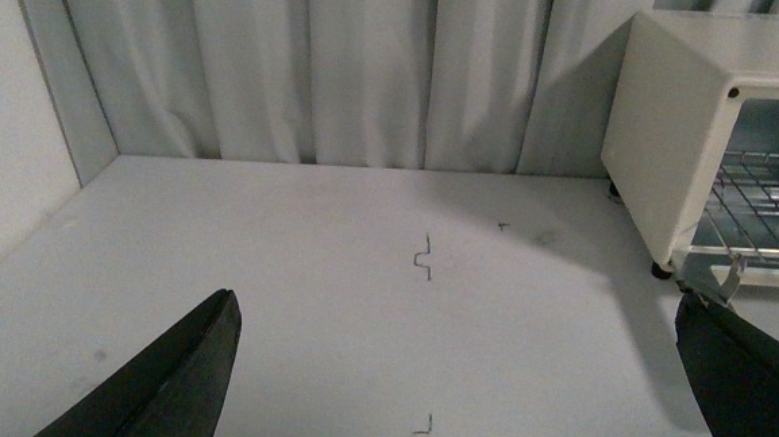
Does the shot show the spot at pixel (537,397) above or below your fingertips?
The spot at pixel (537,397) appears below the fingertips in the shot.
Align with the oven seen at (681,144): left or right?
For the oven seen at (681,144), it's right.
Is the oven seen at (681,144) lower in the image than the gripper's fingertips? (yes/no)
No.
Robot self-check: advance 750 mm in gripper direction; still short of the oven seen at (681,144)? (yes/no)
No.
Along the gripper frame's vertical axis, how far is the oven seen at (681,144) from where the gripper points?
It's 126 mm down in the gripper's frame.
